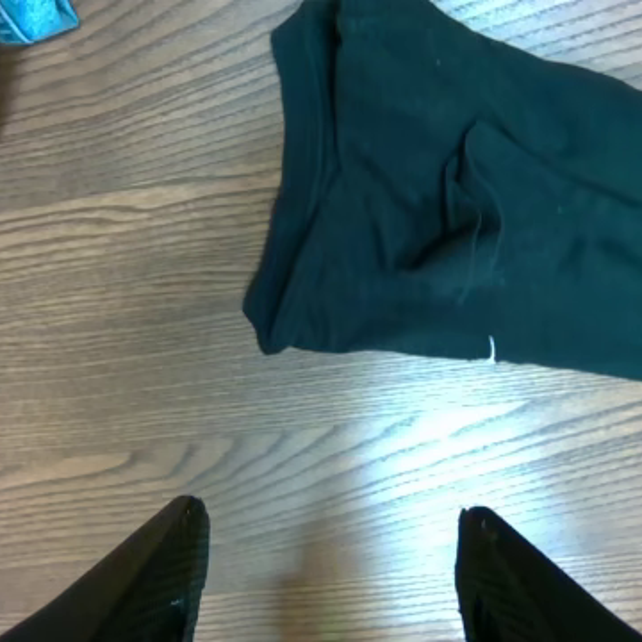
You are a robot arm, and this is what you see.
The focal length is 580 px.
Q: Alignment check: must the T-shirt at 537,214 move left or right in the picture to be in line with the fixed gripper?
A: left
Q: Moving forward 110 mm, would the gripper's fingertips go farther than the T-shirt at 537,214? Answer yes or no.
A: no
